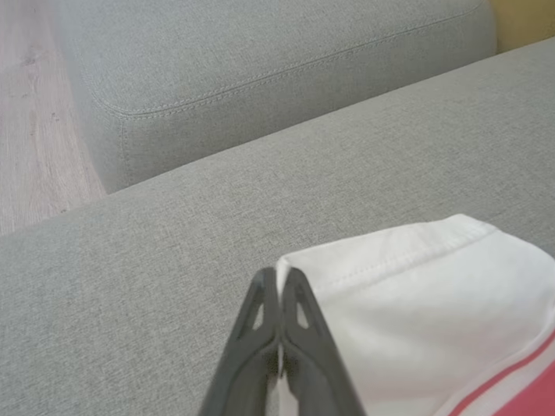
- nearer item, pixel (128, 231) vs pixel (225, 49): pixel (128, 231)
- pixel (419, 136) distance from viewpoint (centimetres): 29.3
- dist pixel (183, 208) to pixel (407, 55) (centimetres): 36.1
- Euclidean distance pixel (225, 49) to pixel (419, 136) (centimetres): 25.0
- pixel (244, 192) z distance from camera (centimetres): 27.4
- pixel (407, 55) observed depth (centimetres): 48.2
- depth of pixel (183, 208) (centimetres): 27.2
